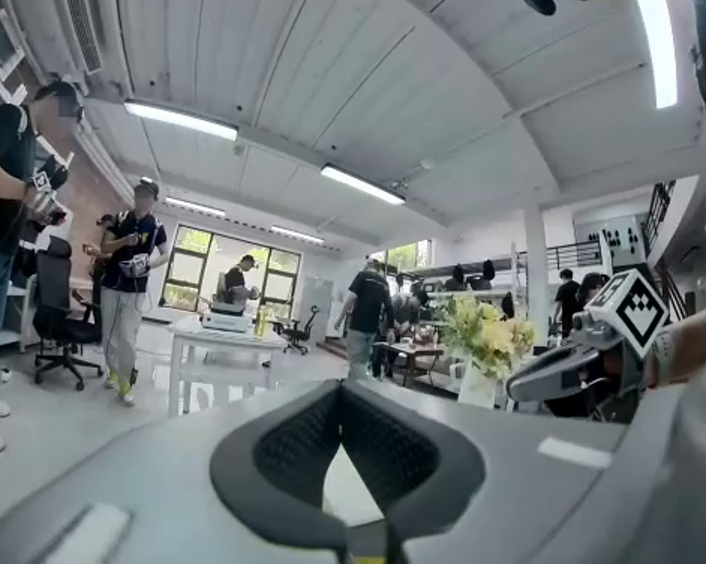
I'm wondering how far the point at (376, 245) is from the flowers at (489, 335). Answer in a sentence.
Between the flowers at (489, 335) and the point at (376, 245), the distance is 5.07 metres.
Okay, the point at (432, 287) versus the flowers at (489, 335): which one's closer to the camera? Answer in a sentence.
Comparing the point at (432, 287) with the flowers at (489, 335), the nearer to the camera is the flowers at (489, 335).
Kindly provide the distance between the point at (475, 374) and the point at (347, 227). Answer in a sentence.
The actual distance between the point at (475, 374) and the point at (347, 227) is close to 5.00 metres.
how far away is the point at (347, 227) from the camera in this shot
Answer in a sentence.
From the lens, the point at (347, 227) is about 5.15 metres away.
Camera distance of the point at (489, 374)? Answer in a sentence.
From the lens, the point at (489, 374) is about 0.37 metres away.
